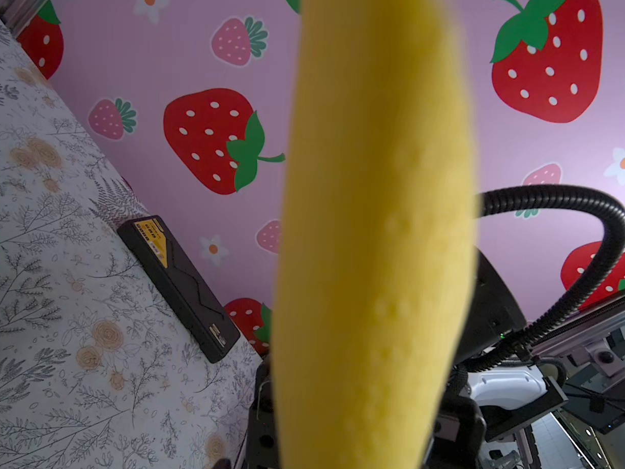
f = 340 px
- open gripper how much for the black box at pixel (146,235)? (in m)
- Around 0.075 m, I'd say.
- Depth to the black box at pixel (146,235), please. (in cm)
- Depth: 53.5 cm.
